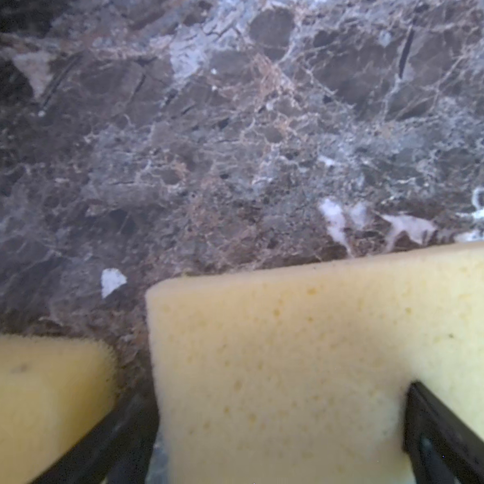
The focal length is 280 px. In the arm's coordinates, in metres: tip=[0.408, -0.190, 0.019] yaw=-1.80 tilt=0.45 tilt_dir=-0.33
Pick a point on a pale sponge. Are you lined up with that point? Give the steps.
Pale sponge: pixel (337, 341)
Where the gripper would land: (279, 393)
Gap right in the picture: about 0.017 m
Gap up in the picture: about 0.021 m
Picture right, in the arm's axes = (cos(yaw), sin(yaw)) = (cos(-1.80), sin(-1.80)) = (-0.227, -0.974)
Picture up, in the arm's axes = (-sin(yaw), cos(yaw)) = (0.974, -0.227)
Move = gap right * picture right + gap up * picture up = 0.017 * (-0.227, -0.974) + 0.021 * (0.974, -0.227) = (0.017, -0.021) m
Goal = tip + move = (0.408, -0.190) + (0.017, -0.021) = (0.425, -0.211) m
Length of the move = sqrt(0.017^2 + (-0.021)^2) = 0.027 m
Lined up (within 0.02 m)? 0.027 >= 0.02, so no
